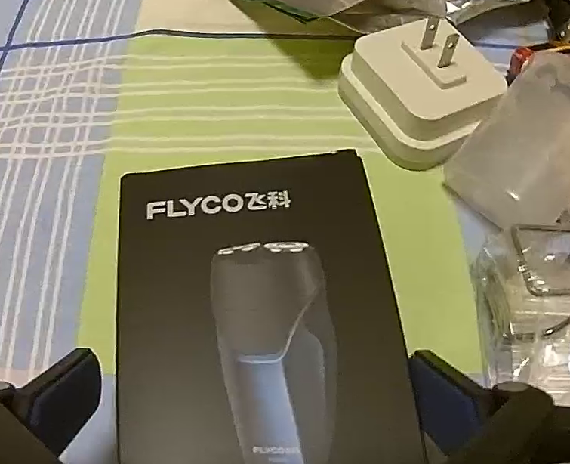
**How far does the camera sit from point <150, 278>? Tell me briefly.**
About 14.4 cm from the camera.

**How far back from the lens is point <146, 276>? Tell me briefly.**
14.4 cm or so.

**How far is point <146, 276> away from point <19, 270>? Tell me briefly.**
Close to 9.1 cm.

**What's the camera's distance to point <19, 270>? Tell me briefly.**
Estimated at 20.5 cm.

